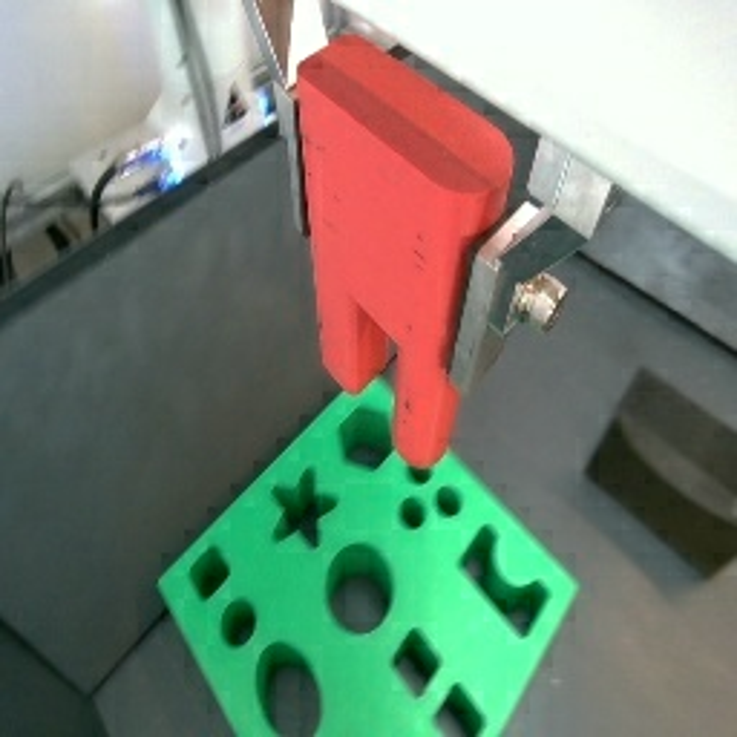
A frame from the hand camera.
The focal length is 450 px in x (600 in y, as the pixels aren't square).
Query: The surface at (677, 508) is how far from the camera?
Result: around 15.0 inches
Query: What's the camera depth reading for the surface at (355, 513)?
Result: around 14.6 inches
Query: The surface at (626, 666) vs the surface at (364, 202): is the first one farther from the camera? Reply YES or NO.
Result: YES
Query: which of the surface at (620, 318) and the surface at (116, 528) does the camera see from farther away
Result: the surface at (620, 318)
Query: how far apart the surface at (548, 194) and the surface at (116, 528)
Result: around 14.7 inches
